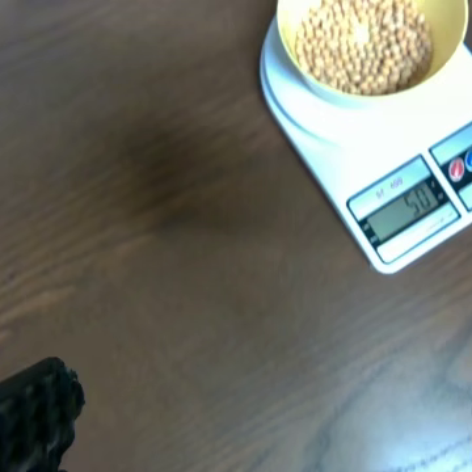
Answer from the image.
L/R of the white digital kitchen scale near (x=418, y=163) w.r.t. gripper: right
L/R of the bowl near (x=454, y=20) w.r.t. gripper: right
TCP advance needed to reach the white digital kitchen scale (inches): 9
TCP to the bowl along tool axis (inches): 9
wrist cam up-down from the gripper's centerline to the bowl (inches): 3 up
